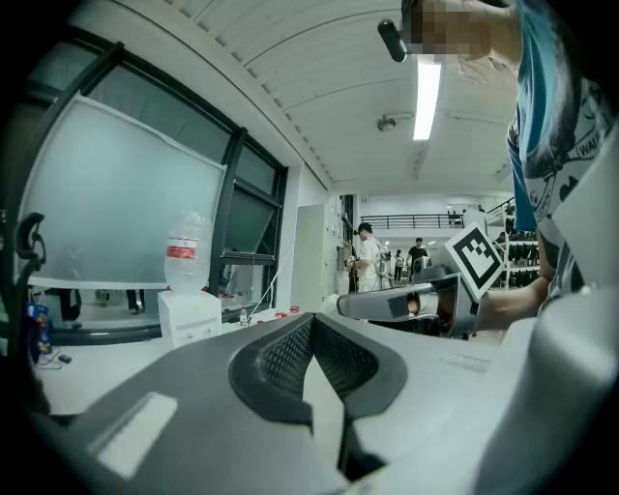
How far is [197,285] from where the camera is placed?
24.92 inches

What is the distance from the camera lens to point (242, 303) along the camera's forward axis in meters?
1.904

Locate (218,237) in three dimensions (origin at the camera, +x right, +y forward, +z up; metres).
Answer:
(-0.865, 1.218, 0.079)

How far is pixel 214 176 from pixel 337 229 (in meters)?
1.721

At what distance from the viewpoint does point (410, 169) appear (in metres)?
2.235

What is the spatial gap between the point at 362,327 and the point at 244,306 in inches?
79.46

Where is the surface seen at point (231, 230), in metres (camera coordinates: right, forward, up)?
(-0.896, 1.515, 0.172)

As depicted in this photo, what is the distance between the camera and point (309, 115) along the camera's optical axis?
4.786 feet

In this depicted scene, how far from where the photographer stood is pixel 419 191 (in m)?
2.460

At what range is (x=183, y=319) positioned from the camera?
0.513 meters

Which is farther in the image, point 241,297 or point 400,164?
point 400,164

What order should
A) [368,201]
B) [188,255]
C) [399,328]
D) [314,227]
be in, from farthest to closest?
1. [368,201]
2. [314,227]
3. [188,255]
4. [399,328]

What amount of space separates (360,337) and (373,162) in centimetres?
286.3

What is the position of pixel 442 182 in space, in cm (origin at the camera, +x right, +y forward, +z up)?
(254.2, 213.5, 123.8)

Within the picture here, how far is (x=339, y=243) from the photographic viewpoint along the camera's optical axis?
2.295m

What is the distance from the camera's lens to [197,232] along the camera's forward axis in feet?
2.088

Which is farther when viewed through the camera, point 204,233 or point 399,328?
point 204,233

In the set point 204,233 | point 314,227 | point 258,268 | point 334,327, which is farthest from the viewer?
point 258,268

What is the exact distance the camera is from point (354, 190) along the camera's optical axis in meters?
2.939

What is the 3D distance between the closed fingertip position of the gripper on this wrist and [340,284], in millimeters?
2363

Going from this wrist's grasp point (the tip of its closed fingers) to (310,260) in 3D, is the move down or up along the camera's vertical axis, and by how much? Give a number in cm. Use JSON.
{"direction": "down", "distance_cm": 12.7}

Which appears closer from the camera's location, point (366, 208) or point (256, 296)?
point (256, 296)

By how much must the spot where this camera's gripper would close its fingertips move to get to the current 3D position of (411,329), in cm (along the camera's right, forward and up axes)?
(11.1, 3.0, -4.6)

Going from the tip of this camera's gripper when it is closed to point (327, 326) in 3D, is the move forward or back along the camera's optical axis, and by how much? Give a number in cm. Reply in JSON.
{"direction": "back", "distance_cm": 2.2}

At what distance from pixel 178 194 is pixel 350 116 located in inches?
79.87

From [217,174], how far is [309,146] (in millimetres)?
1479

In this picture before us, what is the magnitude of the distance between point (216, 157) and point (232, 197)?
0.480 meters
